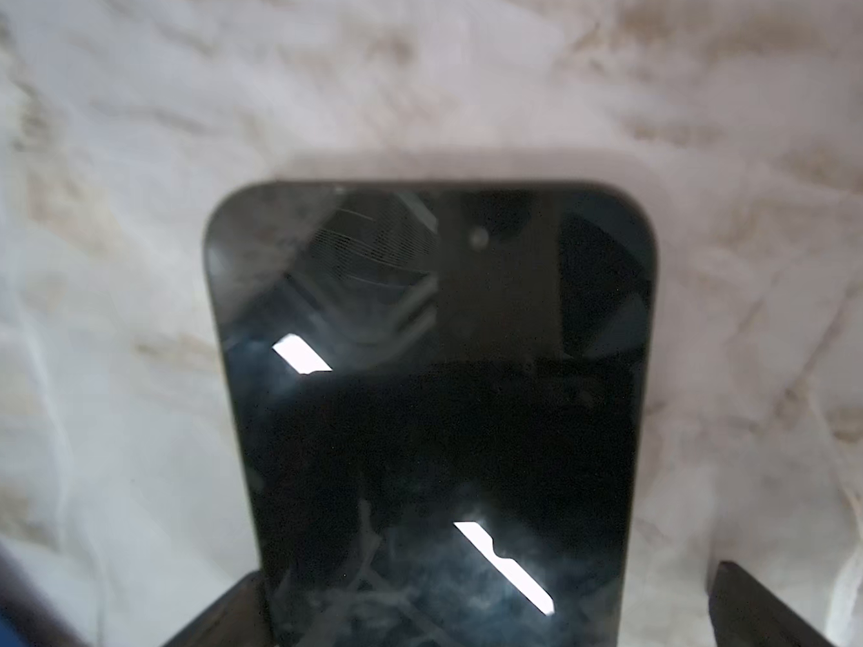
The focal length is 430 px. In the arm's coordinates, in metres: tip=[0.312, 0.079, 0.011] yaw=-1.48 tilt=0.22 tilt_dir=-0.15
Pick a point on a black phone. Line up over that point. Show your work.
Black phone: at (477, 618)
Going straight down, the gripper lands at: (494, 589)
Error right in the picture ≈ -0.004 m
Error up in the picture ≈ -0.002 m
Picture right, in the arm's axes = (cos(yaw), sin(yaw)) = (cos(-1.48), sin(-1.48)) = (0.091, -0.996)
Picture up, in the arm's axes = (-sin(yaw), cos(yaw)) = (0.996, 0.091)
Move = error right * picture right + error up * picture up = -0.004 * (0.091, -0.996) + (-0.002) * (0.996, 0.091) = (-0.002, 0.004) m
Goal = tip + move = (0.312, 0.079) + (-0.002, 0.004) = (0.310, 0.083) m
Distance to move = sqrt((-0.002)^2 + 0.004^2) = 0.004 m
Lined up before the move (within 0.02 m)? 0.004 < 0.02, so yes
